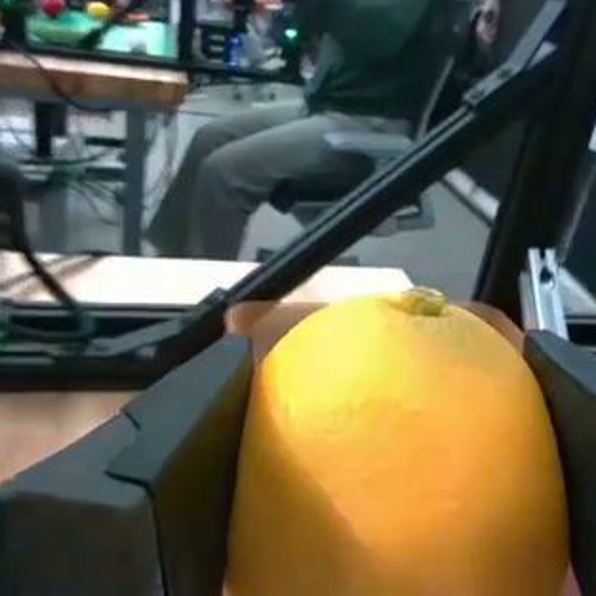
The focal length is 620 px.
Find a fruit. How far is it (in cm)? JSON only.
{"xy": [398, 501], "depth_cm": 7.7}
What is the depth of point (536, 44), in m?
0.362
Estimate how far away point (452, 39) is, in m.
1.668
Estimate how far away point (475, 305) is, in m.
0.429
